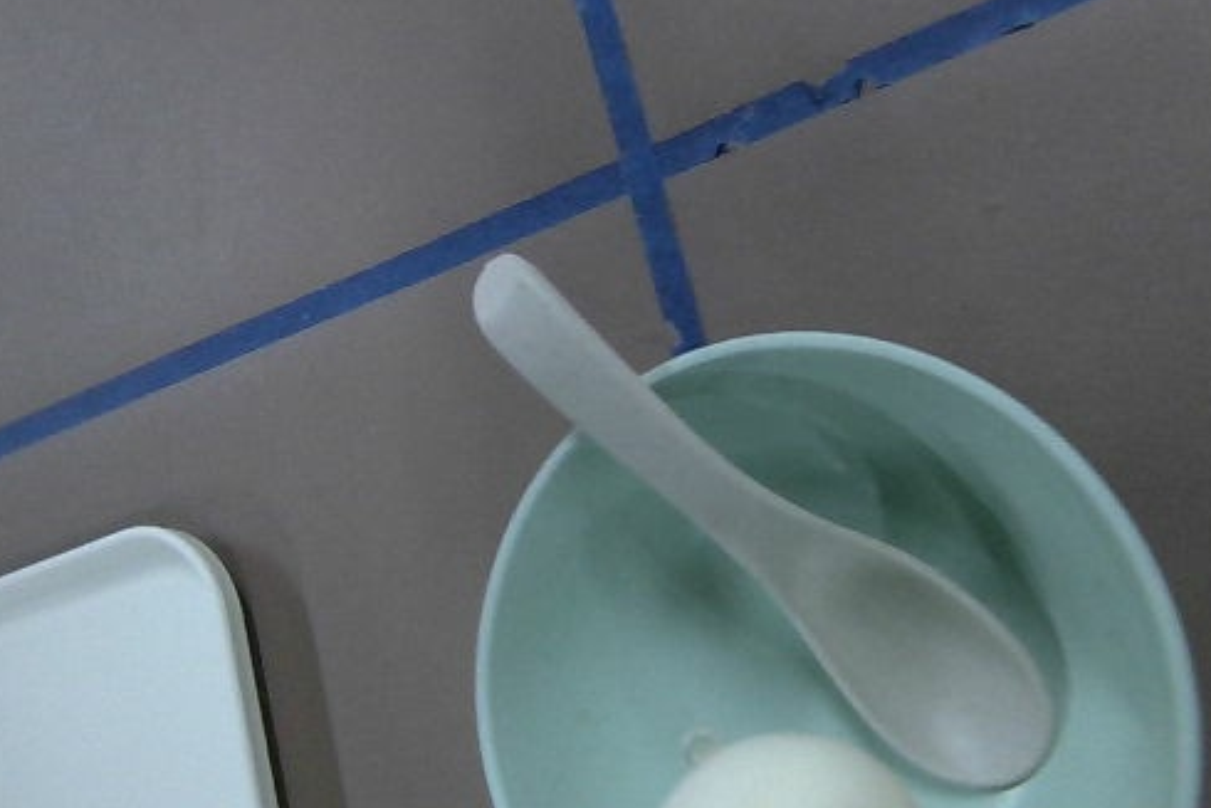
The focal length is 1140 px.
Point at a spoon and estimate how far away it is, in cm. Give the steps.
Pixel: (816, 576)
Endpoints: (516, 255), (1033, 772)
Size in the image = √((1033 − 516)² + (772 − 255)²) = 731 px
True size ≈ 15.2 cm
Depth = focal length × true size / size in the image = 1140 × 15.2 / 731 = 23.7 cm
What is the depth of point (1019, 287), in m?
0.256
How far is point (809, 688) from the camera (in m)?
0.262
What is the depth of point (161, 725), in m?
0.344
